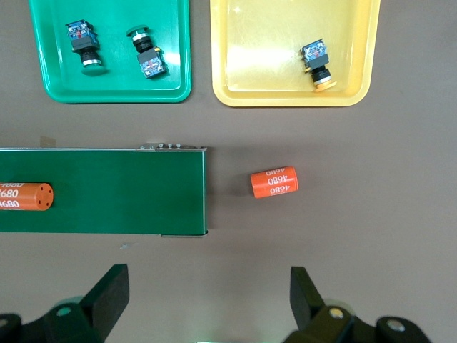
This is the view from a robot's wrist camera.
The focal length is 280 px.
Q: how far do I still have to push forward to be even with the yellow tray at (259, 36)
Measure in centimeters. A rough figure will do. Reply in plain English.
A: The along-axis distance from the fingertips to the yellow tray at (259, 36) works out to 33 cm.
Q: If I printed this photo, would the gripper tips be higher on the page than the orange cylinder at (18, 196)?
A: No.
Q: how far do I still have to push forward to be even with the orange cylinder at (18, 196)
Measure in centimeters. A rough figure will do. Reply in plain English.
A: The along-axis distance from the fingertips to the orange cylinder at (18, 196) works out to 28 cm.
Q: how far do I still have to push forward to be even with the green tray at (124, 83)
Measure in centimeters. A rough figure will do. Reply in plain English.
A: The along-axis distance from the fingertips to the green tray at (124, 83) works out to 35 cm.
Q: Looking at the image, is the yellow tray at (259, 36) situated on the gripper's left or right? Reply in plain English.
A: To bring the tool in line with the yellow tray at (259, 36), nudge it right.
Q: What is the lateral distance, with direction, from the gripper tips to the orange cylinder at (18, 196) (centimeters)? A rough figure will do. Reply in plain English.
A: Centering the tool tip on the orange cylinder at (18, 196) calls for a sideways translation of 33 cm to the left.
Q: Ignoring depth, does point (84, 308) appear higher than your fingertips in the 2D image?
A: No.
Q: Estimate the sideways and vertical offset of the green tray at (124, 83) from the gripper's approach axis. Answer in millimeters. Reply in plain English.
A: In the gripper's frame, pointing the fingers straight at the green tray at (124, 83) calls for a shift of 174 mm to the left and 179 mm up.
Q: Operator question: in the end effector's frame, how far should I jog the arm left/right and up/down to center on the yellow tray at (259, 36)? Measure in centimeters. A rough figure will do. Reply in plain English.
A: In the gripper frame, pointing the fingers straight at the yellow tray at (259, 36) calls for a shift of 6 cm to the right and 25 cm up.
